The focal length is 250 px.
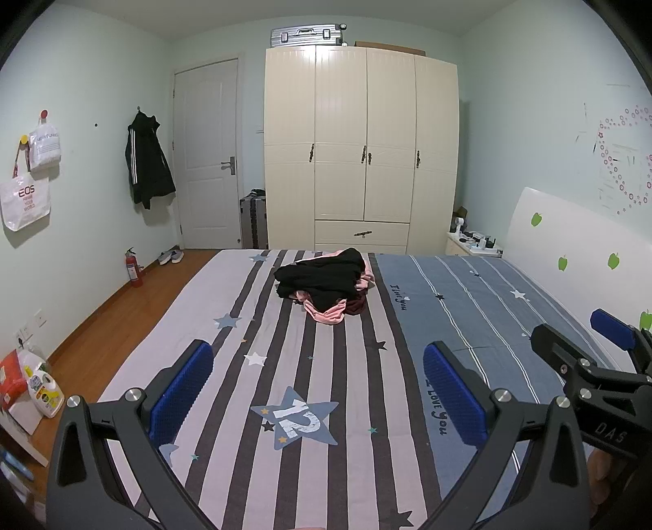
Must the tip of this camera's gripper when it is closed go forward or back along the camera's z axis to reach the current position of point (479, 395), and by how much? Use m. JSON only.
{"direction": "back", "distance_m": 0.062}

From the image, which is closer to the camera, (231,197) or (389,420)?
(389,420)

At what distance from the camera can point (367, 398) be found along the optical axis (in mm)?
593

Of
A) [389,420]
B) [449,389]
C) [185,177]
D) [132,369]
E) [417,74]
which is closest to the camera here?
[449,389]

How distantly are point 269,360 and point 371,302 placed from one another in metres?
0.485

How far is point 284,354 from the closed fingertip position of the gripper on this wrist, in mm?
660

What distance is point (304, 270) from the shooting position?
990 millimetres

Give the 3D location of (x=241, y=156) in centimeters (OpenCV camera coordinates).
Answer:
(-75.9, -112.2, 227.1)

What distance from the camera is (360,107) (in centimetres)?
159.9

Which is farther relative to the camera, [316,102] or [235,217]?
[235,217]

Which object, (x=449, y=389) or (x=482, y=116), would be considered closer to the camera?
(x=449, y=389)

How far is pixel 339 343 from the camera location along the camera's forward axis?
0.787m

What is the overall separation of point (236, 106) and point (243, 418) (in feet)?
8.473

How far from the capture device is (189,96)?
1.970 m

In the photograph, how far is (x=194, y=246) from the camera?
2.705 metres

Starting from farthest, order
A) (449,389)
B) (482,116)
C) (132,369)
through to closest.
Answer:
1. (482,116)
2. (132,369)
3. (449,389)

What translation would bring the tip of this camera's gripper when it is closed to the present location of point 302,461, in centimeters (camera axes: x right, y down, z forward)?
(-3.2, 38.5, 30.1)

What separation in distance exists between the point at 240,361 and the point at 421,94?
2125 millimetres

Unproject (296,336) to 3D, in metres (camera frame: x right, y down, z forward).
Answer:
(-0.072, 0.224, 0.819)

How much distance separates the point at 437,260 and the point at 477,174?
1.308 m

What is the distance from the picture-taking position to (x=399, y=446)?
0.456 metres

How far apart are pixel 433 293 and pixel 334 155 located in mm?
1258

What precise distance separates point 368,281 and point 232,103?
224.3 cm

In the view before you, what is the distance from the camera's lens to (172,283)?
2008 mm

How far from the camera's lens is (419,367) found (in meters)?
0.683

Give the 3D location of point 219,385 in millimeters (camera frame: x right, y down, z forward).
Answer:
(-275, 325, 612)

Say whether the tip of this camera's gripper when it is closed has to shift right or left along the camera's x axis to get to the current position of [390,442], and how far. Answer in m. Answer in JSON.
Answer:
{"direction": "right", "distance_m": 0.170}
